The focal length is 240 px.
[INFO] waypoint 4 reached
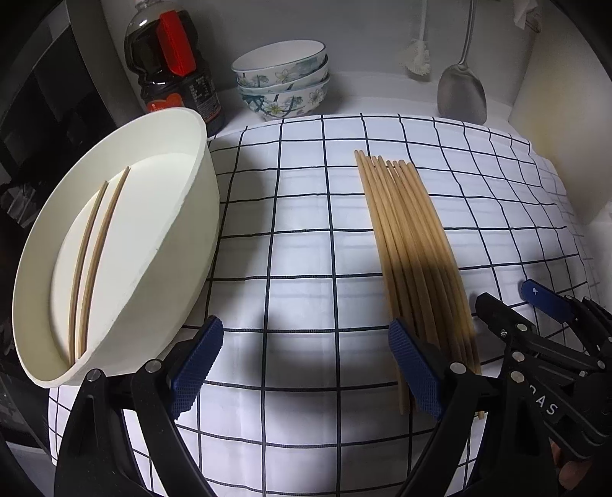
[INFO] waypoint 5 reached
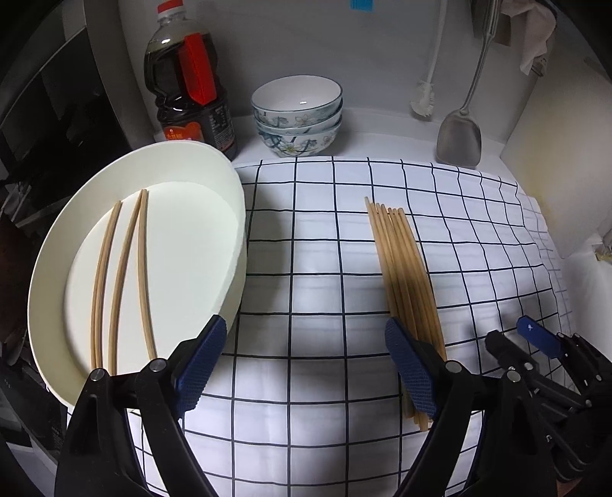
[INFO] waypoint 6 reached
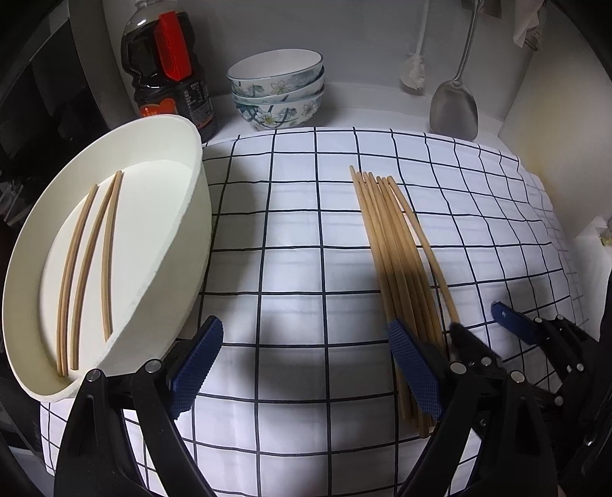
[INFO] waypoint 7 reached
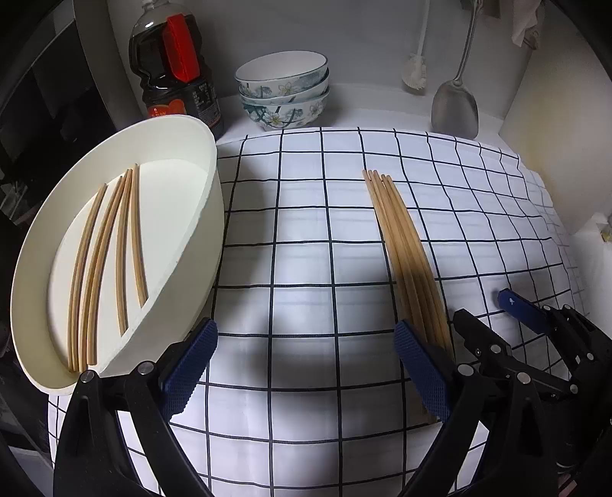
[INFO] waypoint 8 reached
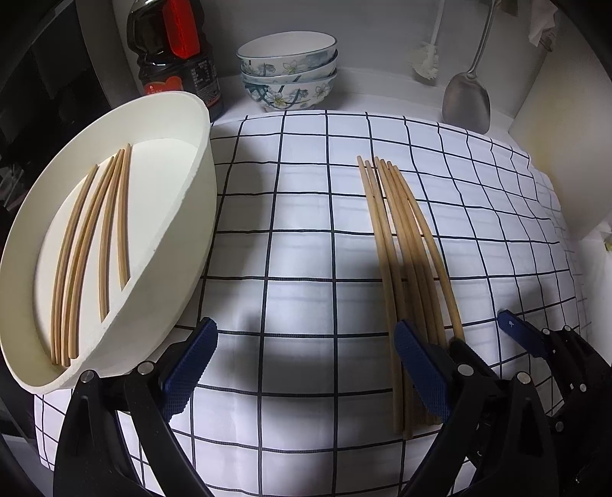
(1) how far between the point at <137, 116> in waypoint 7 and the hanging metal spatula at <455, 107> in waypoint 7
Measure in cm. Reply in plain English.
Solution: Going straight from the point at <137, 116> in waypoint 7 to the hanging metal spatula at <455, 107> in waypoint 7 covers 51.4 centimeters.
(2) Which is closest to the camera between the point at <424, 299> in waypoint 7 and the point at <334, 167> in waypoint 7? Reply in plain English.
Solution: Between the point at <334, 167> in waypoint 7 and the point at <424, 299> in waypoint 7, the nearer to the camera turns out to be the point at <424, 299> in waypoint 7.
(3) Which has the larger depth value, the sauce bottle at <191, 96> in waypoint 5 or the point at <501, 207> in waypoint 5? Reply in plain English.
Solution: Comparing the sauce bottle at <191, 96> in waypoint 5 with the point at <501, 207> in waypoint 5, the object at greater depth is the point at <501, 207> in waypoint 5.
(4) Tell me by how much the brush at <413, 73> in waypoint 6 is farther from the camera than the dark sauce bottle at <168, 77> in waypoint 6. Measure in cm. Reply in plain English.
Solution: From the viewpoint, the brush at <413, 73> in waypoint 6 is farther than the dark sauce bottle at <168, 77> in waypoint 6 by approximately 7.1 centimeters.
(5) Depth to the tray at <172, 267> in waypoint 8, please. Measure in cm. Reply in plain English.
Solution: Relative to the camera, the tray at <172, 267> in waypoint 8 sits at a depth of 10.1 centimeters.
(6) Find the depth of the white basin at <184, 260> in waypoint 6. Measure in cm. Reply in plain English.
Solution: The white basin at <184, 260> in waypoint 6 appears at a camera distance of 11.9 centimeters.
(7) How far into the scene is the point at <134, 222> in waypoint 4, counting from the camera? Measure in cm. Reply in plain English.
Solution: The point at <134, 222> in waypoint 4 appears at a camera distance of 18.0 centimeters.
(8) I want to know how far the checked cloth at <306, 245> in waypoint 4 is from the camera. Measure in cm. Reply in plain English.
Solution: The distance between the lens and the checked cloth at <306, 245> in waypoint 4 is 17.9 centimeters.
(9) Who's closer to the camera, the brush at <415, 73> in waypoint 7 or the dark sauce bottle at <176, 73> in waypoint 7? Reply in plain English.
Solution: Of the dark sauce bottle at <176, 73> in waypoint 7 and the brush at <415, 73> in waypoint 7, the one nearer the lens is the dark sauce bottle.
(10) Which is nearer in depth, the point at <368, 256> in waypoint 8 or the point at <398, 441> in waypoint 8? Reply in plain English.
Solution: For the point at <368, 256> in waypoint 8 versus the point at <398, 441> in waypoint 8, closer to the camera is the point at <398, 441> in waypoint 8.
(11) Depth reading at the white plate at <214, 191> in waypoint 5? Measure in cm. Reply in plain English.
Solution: Looking through the camera, the white plate at <214, 191> in waypoint 5 is about 24.2 centimeters away.
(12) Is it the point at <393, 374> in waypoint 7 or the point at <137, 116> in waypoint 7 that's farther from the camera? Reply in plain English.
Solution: Checking the point at <393, 374> in waypoint 7 against the point at <137, 116> in waypoint 7, the farther from the camera turns out to be the point at <137, 116> in waypoint 7.
